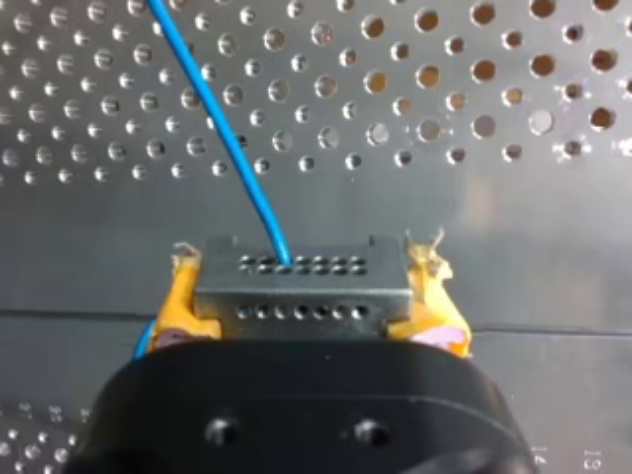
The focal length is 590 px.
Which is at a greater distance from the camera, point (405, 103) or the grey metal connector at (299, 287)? Point (405, 103).
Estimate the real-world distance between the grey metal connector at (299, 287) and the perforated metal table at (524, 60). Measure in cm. Approximately 14.5 cm.
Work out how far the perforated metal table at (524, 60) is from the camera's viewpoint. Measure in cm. Approximately 21.6 cm.
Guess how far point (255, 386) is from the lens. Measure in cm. Approximately 7.9 cm.
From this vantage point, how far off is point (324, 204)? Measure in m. Approximately 0.248 m.
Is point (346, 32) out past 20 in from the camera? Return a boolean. False
